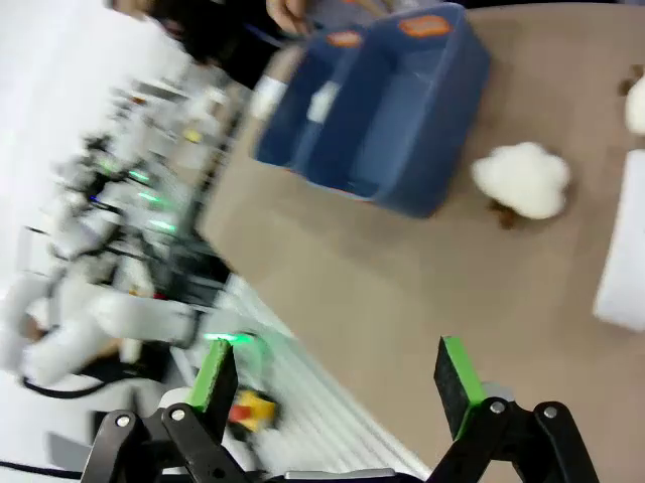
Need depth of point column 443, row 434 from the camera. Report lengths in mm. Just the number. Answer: 340
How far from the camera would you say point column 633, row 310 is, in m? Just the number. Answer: 0.189
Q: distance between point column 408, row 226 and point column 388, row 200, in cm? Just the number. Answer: 8.4
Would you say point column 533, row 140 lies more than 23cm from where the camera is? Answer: Yep.
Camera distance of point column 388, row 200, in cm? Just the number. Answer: 38.6
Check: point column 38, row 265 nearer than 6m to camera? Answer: Yep.
